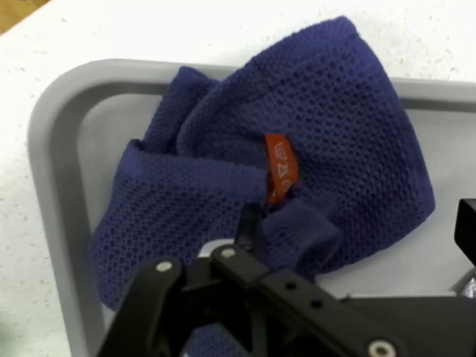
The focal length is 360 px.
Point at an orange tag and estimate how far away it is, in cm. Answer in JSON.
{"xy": [282, 165], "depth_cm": 20.3}
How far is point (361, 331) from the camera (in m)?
0.073
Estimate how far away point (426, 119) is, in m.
0.236
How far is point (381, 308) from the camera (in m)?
0.089
